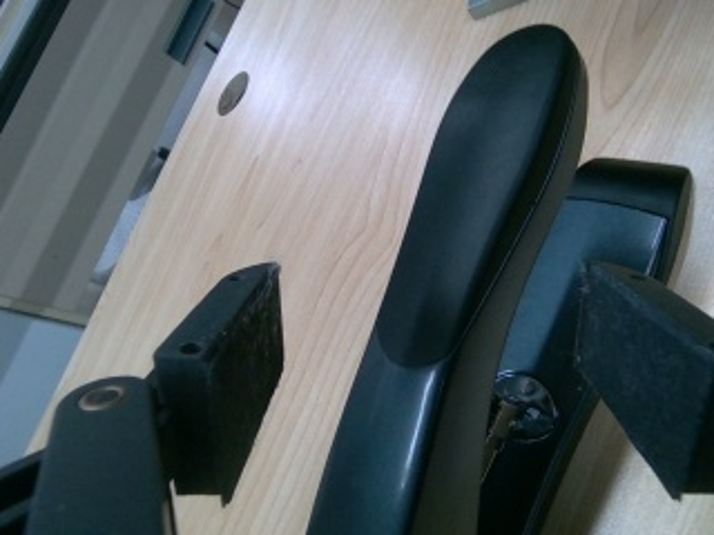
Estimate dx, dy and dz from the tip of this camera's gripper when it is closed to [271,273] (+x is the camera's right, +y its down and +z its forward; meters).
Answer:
(-0.034, -0.005, -0.012)

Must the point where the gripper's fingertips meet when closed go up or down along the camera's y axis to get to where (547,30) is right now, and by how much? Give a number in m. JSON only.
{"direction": "up", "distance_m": 0.067}

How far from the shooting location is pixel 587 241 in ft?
0.591

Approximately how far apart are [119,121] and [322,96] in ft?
4.028

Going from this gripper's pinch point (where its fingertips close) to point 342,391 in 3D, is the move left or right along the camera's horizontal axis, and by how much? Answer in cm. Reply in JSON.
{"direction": "left", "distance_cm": 2.4}

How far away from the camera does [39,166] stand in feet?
4.152

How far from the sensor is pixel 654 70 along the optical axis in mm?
200

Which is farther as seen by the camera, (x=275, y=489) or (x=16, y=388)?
(x=16, y=388)

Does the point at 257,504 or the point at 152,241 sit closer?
the point at 257,504

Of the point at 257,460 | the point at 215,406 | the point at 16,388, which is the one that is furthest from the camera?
the point at 16,388

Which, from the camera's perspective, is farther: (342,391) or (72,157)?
(72,157)

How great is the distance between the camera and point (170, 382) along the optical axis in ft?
0.232

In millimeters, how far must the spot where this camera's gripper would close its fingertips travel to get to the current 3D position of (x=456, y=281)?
9

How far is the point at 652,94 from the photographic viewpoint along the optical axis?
0.197 metres

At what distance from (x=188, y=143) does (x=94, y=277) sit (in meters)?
1.080

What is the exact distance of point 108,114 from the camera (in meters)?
1.354

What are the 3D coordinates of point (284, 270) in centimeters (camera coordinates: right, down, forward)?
(-4.8, 0.2, 32.6)

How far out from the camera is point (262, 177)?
15.28 inches

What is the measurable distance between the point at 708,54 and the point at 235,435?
22.5 centimetres

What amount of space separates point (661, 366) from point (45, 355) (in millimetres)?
1524

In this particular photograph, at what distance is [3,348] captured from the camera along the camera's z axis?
48.83 inches

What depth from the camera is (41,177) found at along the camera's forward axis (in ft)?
4.173

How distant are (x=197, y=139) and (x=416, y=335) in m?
0.447

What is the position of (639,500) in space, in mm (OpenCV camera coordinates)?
(94, 77, 155)

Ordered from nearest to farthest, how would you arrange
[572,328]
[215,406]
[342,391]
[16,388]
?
[215,406]
[572,328]
[342,391]
[16,388]

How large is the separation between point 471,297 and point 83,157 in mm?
1471

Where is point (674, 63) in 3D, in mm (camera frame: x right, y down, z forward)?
(134, -86, 195)
